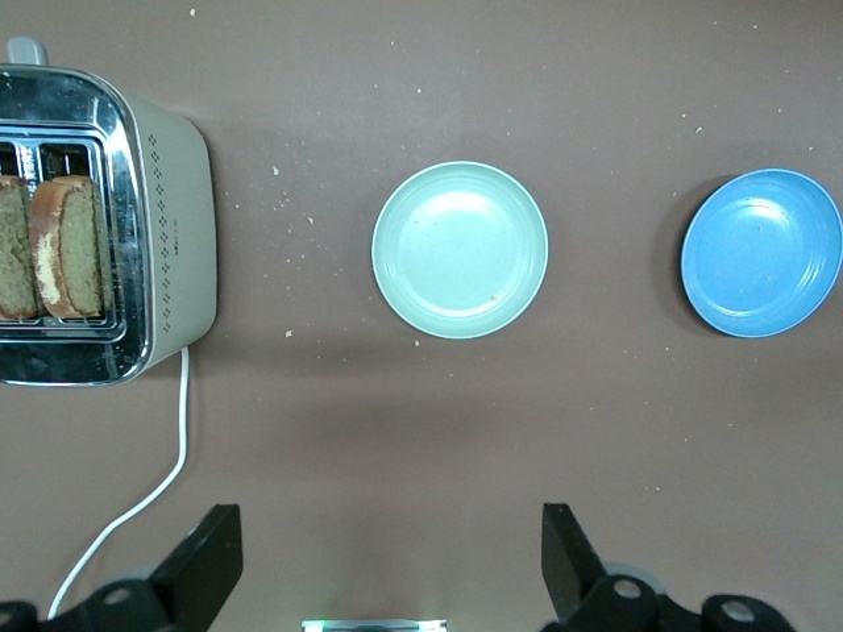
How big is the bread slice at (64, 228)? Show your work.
Real span: about 10.3 cm
Edges: (62, 177), (68, 318)
Span in pixels = sqrt((68 - 62)^2 + (318 - 177)^2) = 141 px
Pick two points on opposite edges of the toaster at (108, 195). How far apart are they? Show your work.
Real span: about 23.7 cm
Edges: (108, 83), (108, 383)
Span in pixels = 383 - 83 = 300 px
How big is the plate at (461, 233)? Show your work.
Real span: about 19.7 cm
Edges: (459, 162), (459, 337)
Span in pixels = 337 - 162 = 175 px
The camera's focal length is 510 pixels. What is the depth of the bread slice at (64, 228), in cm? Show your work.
Depth = focal length * real span / span in pixels = 510 * 10.3 / 141 = 37.3 cm
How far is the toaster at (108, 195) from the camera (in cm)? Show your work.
Depth = focal length * real span / span in pixels = 510 * 23.7 / 300 = 40.3 cm
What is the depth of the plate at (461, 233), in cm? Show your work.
Depth = focal length * real span / span in pixels = 510 * 19.7 / 175 = 57.4 cm
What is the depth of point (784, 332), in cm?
63.8
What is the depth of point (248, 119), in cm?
55.3
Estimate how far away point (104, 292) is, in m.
0.41
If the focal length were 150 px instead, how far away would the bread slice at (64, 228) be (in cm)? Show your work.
Depth = focal length * real span / span in pixels = 150 * 10.3 / 141 = 11.0 cm
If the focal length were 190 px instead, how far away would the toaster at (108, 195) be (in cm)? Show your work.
Depth = focal length * real span / span in pixels = 190 * 23.7 / 300 = 15.0 cm
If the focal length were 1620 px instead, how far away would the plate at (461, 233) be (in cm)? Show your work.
Depth = focal length * real span / span in pixels = 1620 * 19.7 / 175 = 182.4 cm
